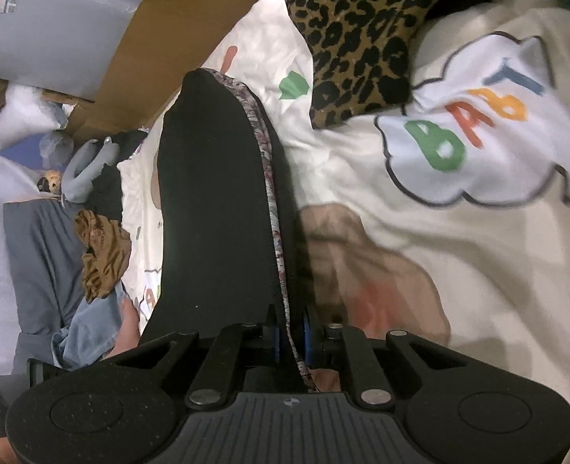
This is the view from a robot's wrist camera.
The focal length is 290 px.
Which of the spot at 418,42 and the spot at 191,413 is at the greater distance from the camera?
The spot at 418,42.
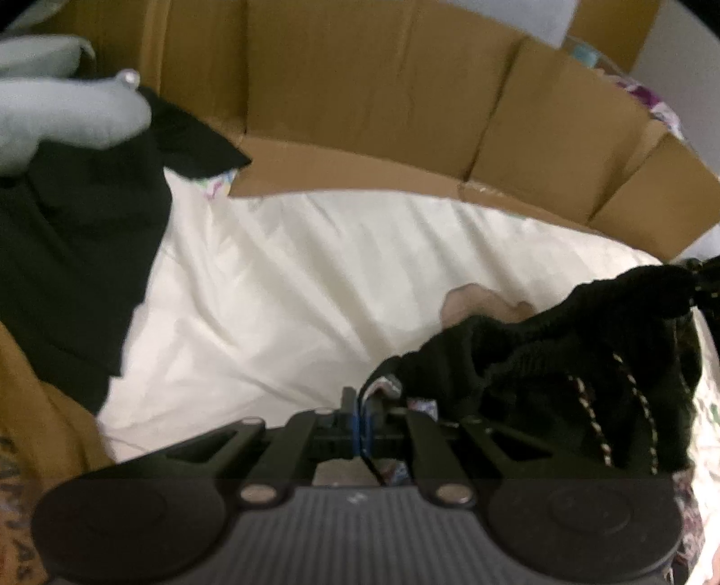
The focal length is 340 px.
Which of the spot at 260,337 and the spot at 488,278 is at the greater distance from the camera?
The spot at 488,278.
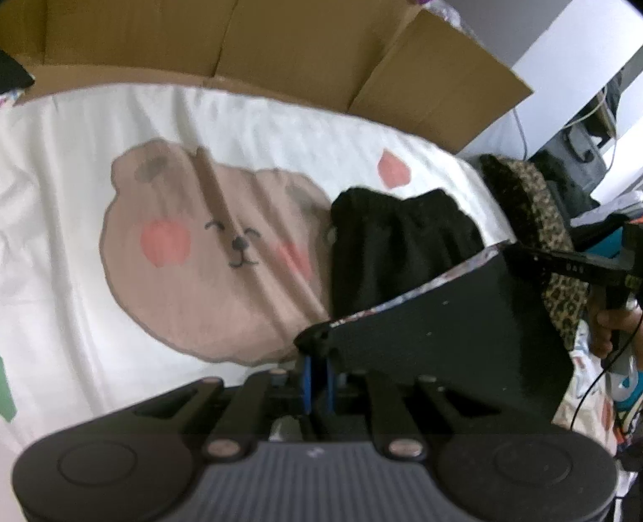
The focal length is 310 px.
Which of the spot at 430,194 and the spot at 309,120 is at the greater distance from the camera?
The spot at 309,120.
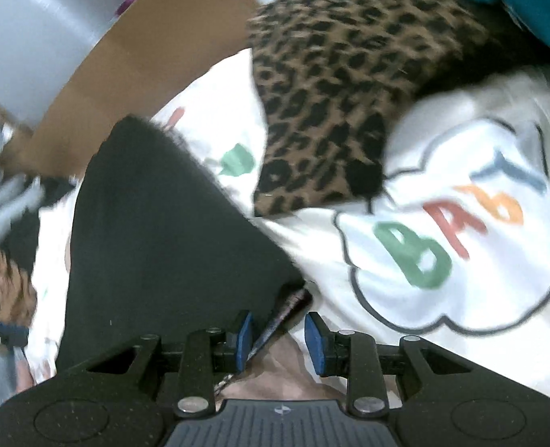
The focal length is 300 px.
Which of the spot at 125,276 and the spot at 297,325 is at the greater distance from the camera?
The spot at 125,276.
